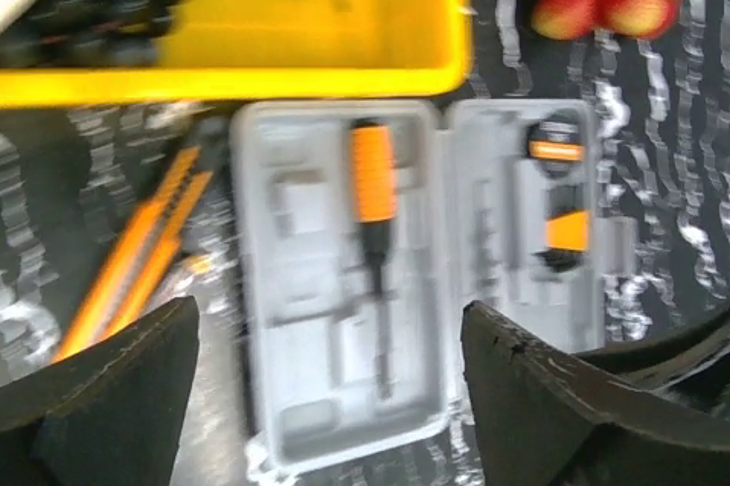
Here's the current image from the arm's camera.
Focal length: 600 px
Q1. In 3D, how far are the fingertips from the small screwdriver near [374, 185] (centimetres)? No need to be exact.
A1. Roughly 19 centimeters.

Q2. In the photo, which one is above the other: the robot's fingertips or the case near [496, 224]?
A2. The case near [496, 224].

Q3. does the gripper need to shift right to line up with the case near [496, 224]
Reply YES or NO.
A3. YES

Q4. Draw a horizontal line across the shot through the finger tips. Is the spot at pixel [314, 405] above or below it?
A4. Below.

